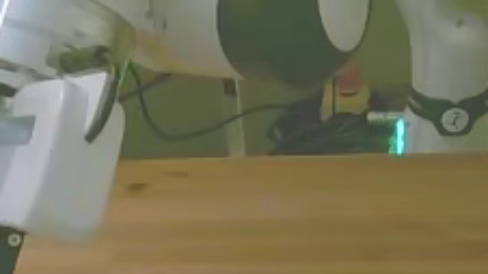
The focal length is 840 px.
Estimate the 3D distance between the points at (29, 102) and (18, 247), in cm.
7.9
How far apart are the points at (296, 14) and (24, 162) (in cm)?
16.8
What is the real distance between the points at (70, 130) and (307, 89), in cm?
17.1
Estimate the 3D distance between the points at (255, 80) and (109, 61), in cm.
13.1
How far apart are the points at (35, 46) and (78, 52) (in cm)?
2.4
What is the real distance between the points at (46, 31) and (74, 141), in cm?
7.9
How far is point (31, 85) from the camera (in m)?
0.411
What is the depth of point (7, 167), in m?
0.401
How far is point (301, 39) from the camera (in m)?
0.468
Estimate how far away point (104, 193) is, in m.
0.384
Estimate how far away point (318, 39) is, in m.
0.471
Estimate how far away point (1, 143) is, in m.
0.421
